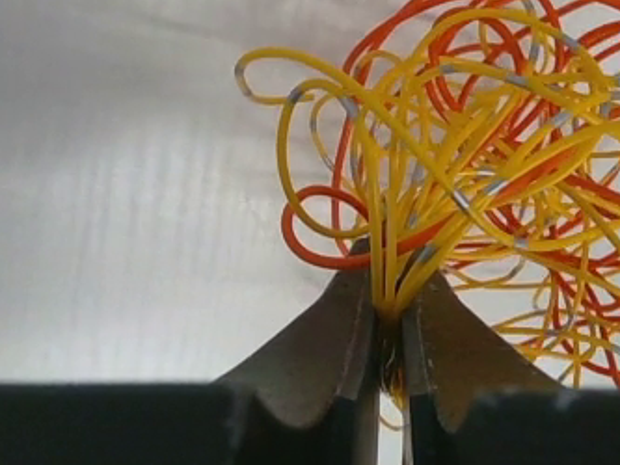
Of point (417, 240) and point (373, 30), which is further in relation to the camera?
point (373, 30)

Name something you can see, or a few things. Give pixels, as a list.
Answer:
- strands (544, 159)

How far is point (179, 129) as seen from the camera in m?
0.191

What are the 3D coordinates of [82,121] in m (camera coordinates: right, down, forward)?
(-0.056, -0.027, 0.183)

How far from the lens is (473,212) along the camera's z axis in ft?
0.377

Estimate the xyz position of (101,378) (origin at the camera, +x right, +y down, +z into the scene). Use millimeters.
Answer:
(-60, 41, 218)

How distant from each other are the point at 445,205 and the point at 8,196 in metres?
0.117

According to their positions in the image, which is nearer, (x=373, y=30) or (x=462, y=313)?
(x=462, y=313)

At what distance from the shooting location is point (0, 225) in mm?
188

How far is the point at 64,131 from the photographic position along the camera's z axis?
0.599ft

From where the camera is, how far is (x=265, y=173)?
0.205m

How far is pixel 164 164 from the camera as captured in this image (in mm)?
195

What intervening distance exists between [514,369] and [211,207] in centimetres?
13.4

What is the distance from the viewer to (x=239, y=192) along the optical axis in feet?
0.673

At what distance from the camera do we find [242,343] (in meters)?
0.229

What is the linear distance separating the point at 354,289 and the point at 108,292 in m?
0.111

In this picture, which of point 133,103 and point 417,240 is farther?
point 133,103

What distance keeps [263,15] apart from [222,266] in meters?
0.073
